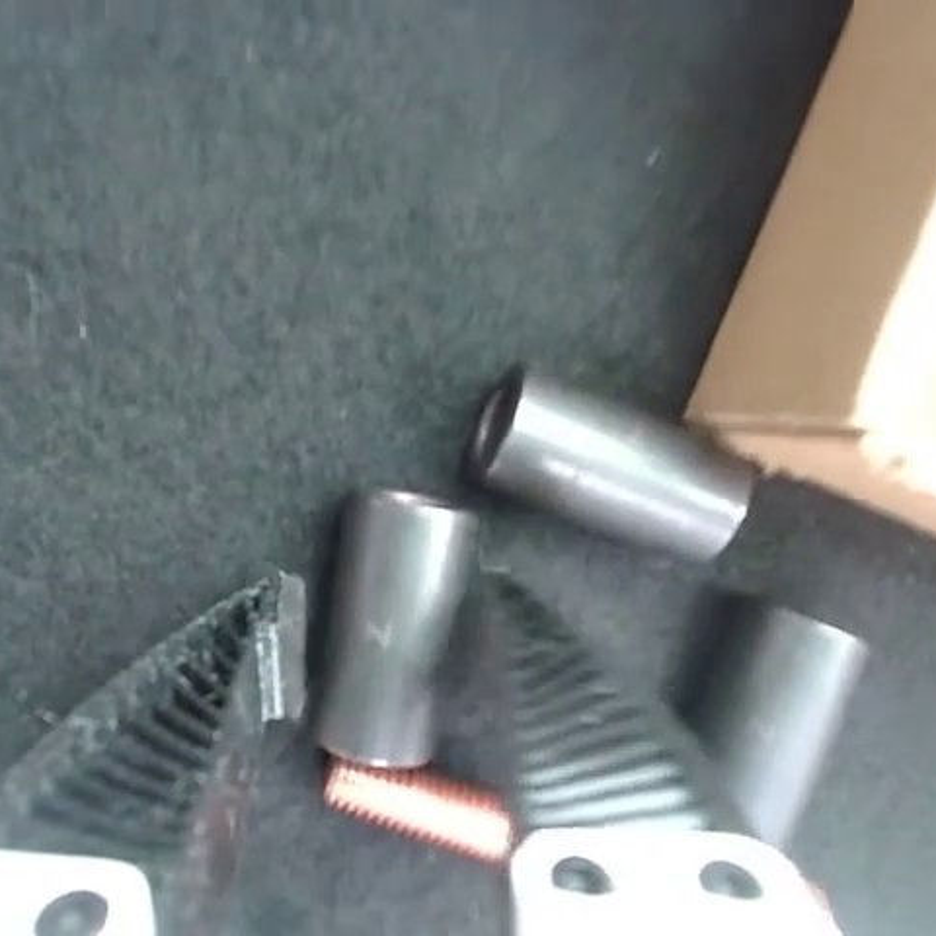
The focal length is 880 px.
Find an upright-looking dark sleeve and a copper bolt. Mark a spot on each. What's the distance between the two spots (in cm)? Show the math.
Upright-looking dark sleeve: at (392, 632), depth: about 12.4 cm
Copper bolt: at (404, 808), depth: about 13.3 cm
Offset in the image plane: about 2.8 cm
Depth offset = 13.3 - 12.4 = 0.9 cm
Straight-line distance = sqrt(offset in the image plane^2 + depth offset^2) = sqrt(2.8^2 + 0.9^2) = 2.9 cm
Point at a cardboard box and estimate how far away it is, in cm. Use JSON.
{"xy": [882, 293], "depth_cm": 10.5}
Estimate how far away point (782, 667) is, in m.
0.13
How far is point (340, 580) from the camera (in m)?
0.13
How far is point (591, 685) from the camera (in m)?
0.10
